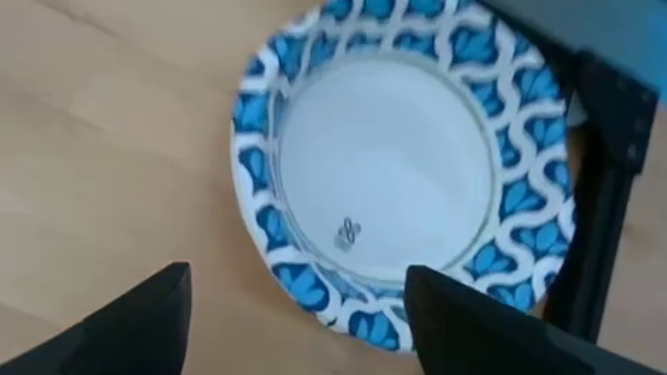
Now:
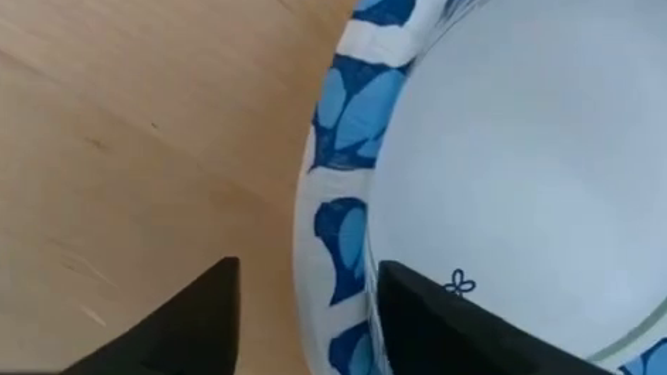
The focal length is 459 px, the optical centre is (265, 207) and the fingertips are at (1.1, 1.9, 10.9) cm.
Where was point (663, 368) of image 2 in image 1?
[483, 259]
